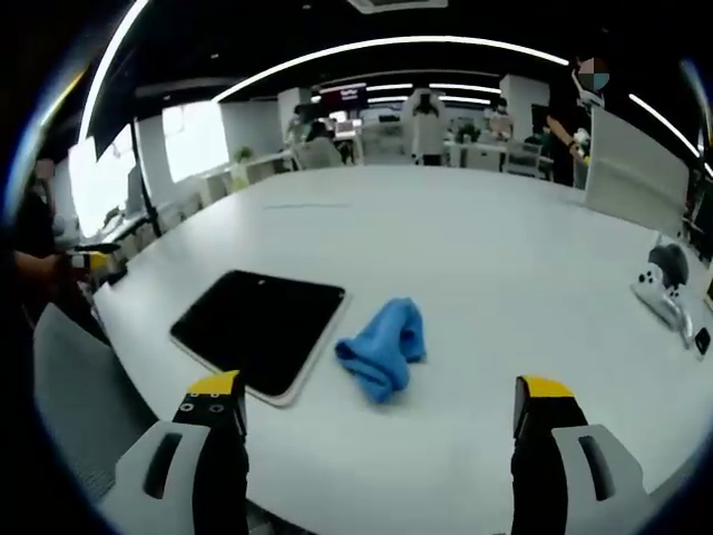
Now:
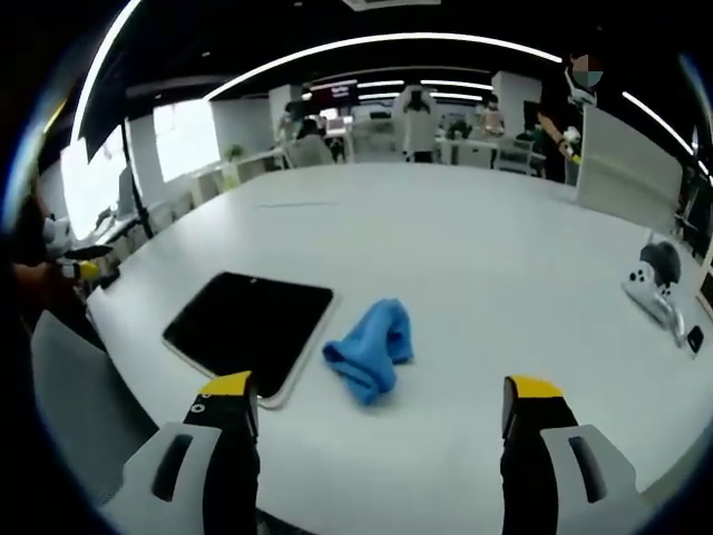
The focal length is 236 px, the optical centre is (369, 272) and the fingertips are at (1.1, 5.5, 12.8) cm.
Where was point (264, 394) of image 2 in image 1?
[273, 391]
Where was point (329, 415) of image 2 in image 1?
[339, 413]
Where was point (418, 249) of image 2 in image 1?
[429, 249]
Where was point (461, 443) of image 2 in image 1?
[470, 444]
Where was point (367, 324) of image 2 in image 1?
[379, 323]
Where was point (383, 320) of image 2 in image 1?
[396, 319]
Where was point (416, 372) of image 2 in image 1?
[428, 371]
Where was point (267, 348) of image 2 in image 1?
[277, 346]
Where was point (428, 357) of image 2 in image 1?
[440, 356]
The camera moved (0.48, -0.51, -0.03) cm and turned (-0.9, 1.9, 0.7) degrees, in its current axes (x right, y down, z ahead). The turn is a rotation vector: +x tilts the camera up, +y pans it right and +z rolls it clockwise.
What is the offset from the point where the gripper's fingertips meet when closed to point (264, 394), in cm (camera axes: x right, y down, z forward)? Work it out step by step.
Match in image 1: (273, 391)
Lens distortion: too large to triangulate
Depth ≈ 17.8 cm
Right of the camera ≈ -9.5 cm
Down from the camera ≈ 11.0 cm
Offset = (right, down, depth) - fingertips = (-9.5, 11.0, 17.8) - (1.1, 5.5, 12.8) = (-10.6, 5.5, 5.0) cm
Between the fingers? no
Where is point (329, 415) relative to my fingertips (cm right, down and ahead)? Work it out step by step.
Match in image 1: (339, 413)
Lens distortion: too large to triangulate
Depth ≈ 16.6 cm
Right of the camera ≈ -3.3 cm
Down from the camera ≈ 11.7 cm
Offset = (right, down, depth) - fingertips = (-3.3, 11.7, 16.6) - (1.1, 5.5, 12.8) = (-4.4, 6.2, 3.8) cm
Between the fingers? no
